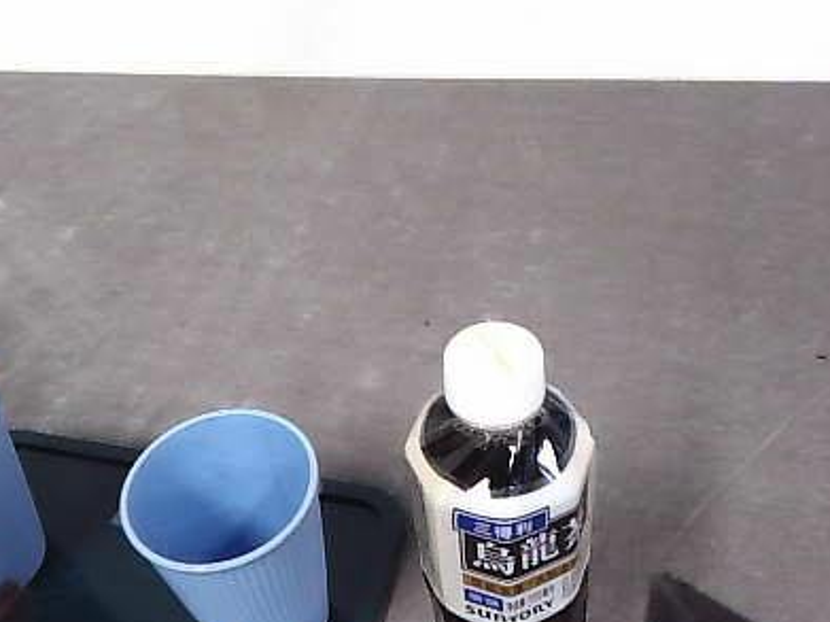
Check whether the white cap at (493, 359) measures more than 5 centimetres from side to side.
No.
